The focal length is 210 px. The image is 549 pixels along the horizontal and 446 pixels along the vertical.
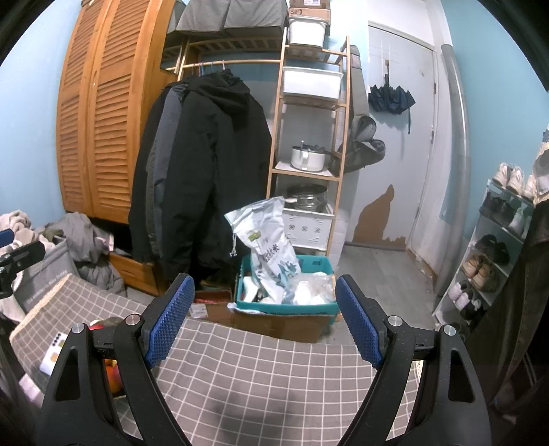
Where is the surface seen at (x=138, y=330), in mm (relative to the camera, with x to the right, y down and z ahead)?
(-50, 43, 64)

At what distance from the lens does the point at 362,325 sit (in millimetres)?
76

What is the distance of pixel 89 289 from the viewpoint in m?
0.493

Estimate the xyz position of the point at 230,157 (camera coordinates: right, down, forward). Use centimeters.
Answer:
(-11.9, -22.1, 69.5)

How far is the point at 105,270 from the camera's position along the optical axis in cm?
86.9

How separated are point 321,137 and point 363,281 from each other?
972mm

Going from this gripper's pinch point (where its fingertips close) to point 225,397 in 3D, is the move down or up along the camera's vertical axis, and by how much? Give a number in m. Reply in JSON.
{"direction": "down", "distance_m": 0.327}

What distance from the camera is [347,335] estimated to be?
0.883 metres

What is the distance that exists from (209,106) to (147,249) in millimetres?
588

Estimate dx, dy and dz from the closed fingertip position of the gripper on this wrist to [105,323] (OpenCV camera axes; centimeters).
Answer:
(-41.1, 22.3, 24.9)

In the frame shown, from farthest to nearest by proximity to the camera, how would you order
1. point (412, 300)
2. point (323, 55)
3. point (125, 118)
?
1. point (412, 300)
2. point (323, 55)
3. point (125, 118)

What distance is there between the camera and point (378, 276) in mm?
1360

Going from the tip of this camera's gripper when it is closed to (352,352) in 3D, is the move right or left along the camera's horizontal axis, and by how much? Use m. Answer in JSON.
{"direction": "right", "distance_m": 0.215}

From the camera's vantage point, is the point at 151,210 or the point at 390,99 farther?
the point at 390,99

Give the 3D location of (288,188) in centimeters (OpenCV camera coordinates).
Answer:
(11.5, -16.5, 104.6)

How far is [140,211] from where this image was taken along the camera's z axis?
0.702 meters

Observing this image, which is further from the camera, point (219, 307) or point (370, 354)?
point (219, 307)

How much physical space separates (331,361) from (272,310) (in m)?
0.261

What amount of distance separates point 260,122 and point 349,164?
0.453 metres

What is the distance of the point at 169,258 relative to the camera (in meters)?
0.689

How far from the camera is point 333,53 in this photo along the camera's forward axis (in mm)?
677

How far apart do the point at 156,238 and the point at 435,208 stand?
1945 mm

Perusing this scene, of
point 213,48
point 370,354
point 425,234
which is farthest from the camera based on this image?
point 425,234

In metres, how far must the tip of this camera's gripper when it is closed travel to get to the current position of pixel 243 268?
0.676

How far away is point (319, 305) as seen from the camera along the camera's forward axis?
24.45 inches

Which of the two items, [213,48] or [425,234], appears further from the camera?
[425,234]

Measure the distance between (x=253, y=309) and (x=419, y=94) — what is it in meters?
1.946
